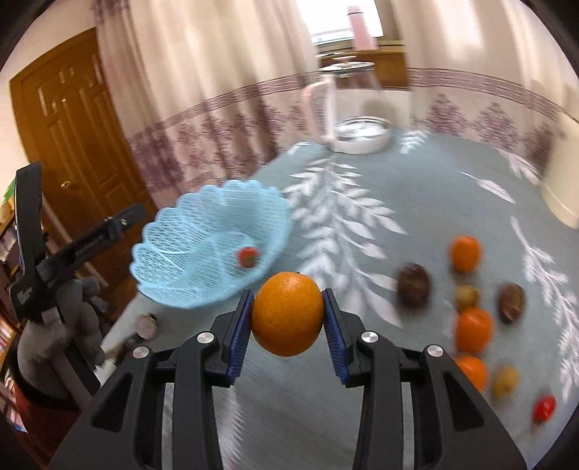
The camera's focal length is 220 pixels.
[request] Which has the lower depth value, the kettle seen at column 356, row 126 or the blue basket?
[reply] The blue basket is closer.
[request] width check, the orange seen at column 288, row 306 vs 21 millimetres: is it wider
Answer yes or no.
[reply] yes
